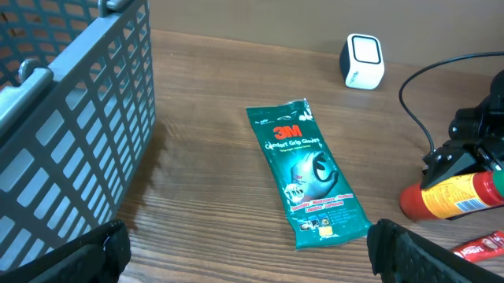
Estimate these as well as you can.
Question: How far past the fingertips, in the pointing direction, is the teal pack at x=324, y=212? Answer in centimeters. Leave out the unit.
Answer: 23.7

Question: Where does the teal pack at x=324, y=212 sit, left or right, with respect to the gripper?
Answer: right

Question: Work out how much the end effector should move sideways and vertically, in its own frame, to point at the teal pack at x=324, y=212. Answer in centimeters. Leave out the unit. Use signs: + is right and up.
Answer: [11.2, -20.1]

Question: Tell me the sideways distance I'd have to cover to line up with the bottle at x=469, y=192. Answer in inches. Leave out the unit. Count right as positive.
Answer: 11.6

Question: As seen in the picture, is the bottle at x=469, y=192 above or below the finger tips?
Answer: above

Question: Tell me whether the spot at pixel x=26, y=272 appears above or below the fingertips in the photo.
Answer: below

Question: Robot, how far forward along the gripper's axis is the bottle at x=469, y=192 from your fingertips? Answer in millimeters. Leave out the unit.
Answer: 207

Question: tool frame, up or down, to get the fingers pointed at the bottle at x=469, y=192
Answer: down

